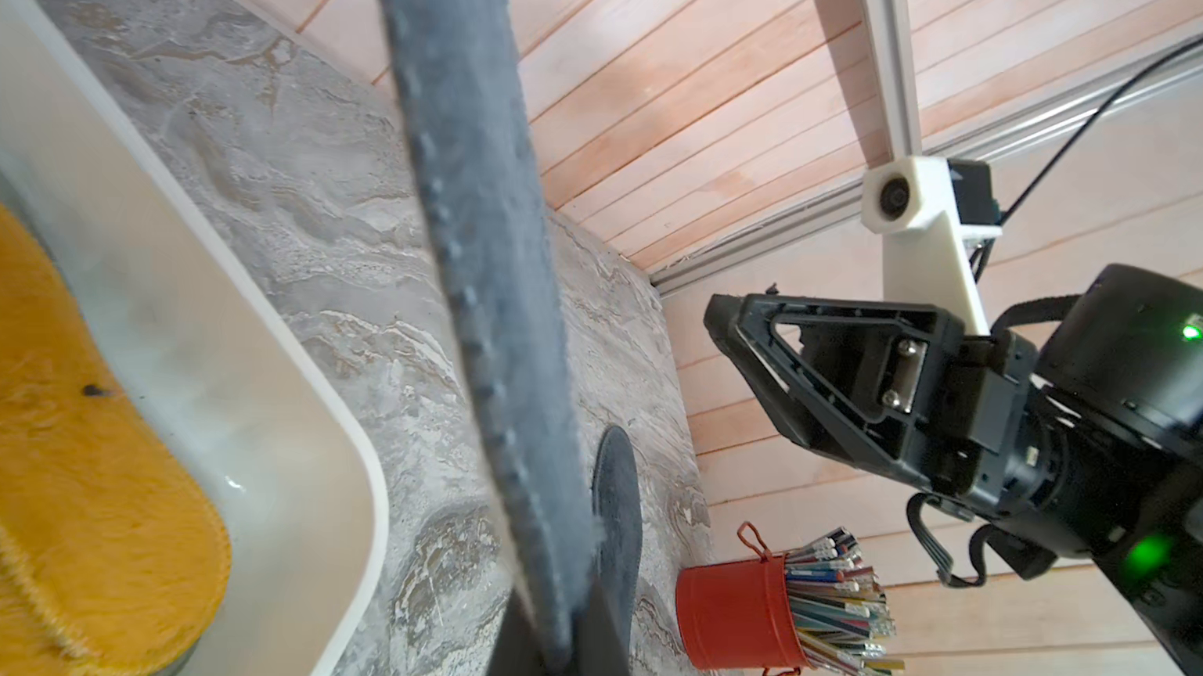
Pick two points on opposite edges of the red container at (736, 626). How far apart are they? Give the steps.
Actual size ≈ 11.0 cm
Edges: (678, 618), (786, 595)
Size in the image = sqrt((786 - 678)^2 + (618 - 595)^2) = 110 px
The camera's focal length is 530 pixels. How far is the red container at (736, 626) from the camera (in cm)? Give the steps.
Depth = focal length * actual size / size in the image = 530 * 11.0 / 110 = 53.0 cm
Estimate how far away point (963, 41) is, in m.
0.540
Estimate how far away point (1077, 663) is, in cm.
52.4
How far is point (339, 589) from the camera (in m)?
0.210
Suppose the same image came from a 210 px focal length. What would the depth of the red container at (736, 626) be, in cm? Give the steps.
Depth = focal length * actual size / size in the image = 210 * 11.0 / 110 = 21.0 cm
